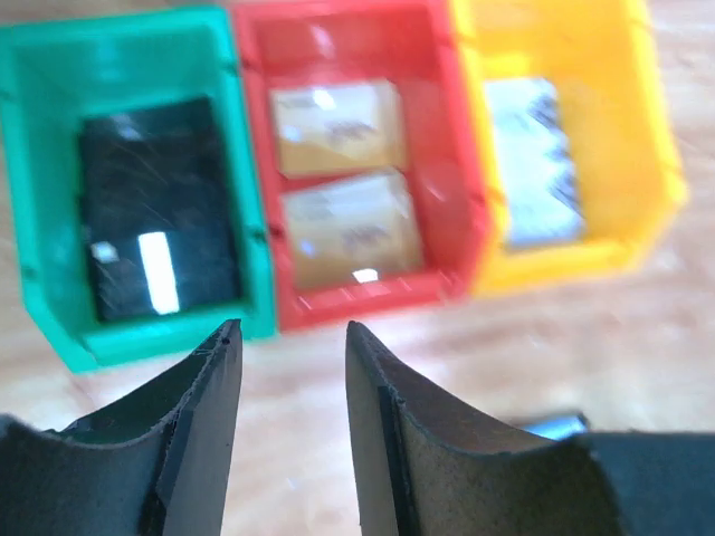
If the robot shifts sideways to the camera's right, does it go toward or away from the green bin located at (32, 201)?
away from
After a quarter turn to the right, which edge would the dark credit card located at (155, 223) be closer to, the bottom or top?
top
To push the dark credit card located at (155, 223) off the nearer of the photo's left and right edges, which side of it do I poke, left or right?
right
